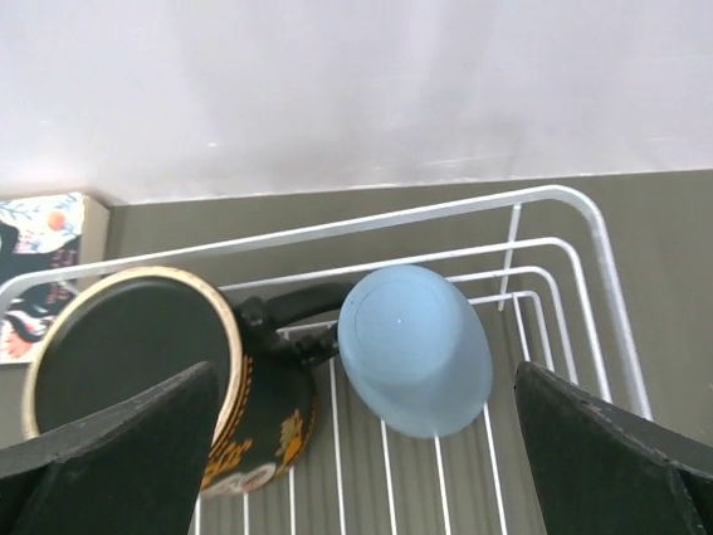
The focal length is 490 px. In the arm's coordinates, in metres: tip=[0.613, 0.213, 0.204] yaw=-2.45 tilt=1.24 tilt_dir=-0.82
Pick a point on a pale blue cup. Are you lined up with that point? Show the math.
Pale blue cup: pixel (411, 351)
Where the gripper would land, going straight down: (396, 411)
Gap right in the image ≈ 0.010 m
Gap up in the image ≈ 0.019 m
Image right, in the arm's axes = (cos(yaw), sin(yaw)) = (cos(-2.45), sin(-2.45)) = (-0.770, -0.638)
Image up, in the arm's axes = (-sin(yaw), cos(yaw)) = (0.638, -0.770)
Move = gap right × image right + gap up × image up = 0.010 × (-0.770, -0.638) + 0.019 × (0.638, -0.770) = (0.004, -0.021) m
Target = tip + move = (0.613, 0.213) + (0.004, -0.021) = (0.617, 0.192) m
Distance to move = √(0.004² + (-0.021)²) = 0.021 m
Lined up (within 0.02 m)? 0.021 ≥ 0.02, so no
